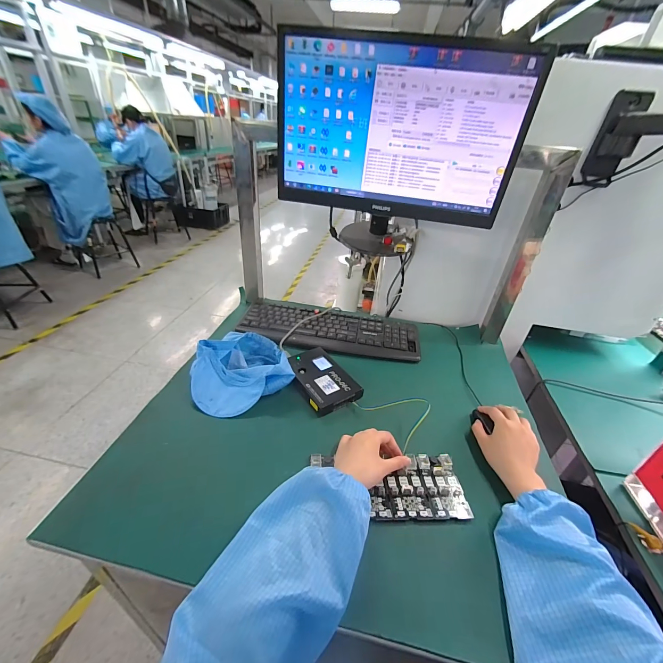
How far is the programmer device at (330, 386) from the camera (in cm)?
64.0
